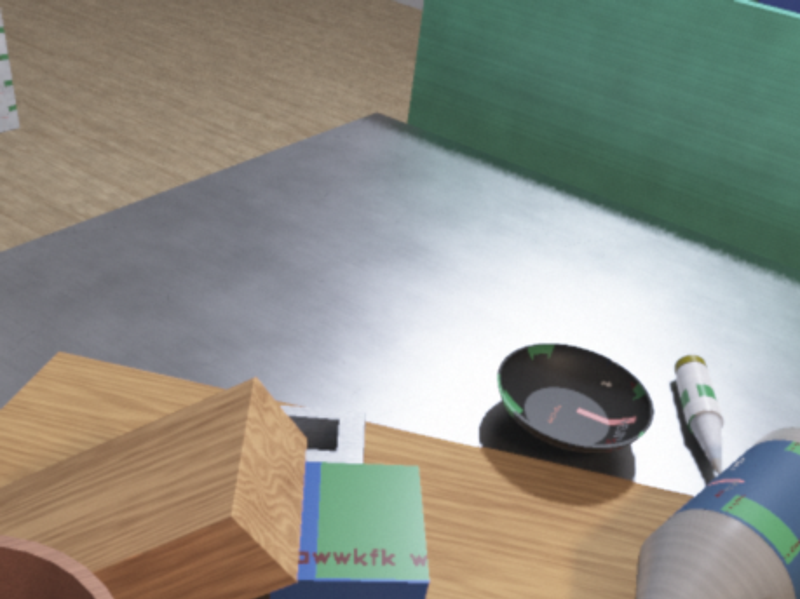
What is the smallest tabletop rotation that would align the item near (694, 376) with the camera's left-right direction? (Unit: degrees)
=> around 82°
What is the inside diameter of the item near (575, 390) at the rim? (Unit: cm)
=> around 8 centimetres
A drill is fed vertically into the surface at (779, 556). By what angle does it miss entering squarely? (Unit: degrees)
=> around 28°
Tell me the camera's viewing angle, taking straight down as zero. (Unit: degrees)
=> around 57°
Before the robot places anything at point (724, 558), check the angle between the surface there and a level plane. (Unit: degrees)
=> around 29°
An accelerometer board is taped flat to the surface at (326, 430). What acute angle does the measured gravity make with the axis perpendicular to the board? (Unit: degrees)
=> around 90°
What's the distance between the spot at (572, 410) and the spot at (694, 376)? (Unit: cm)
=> around 8 centimetres
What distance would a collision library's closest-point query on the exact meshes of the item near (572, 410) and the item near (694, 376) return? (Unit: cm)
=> around 3 centimetres
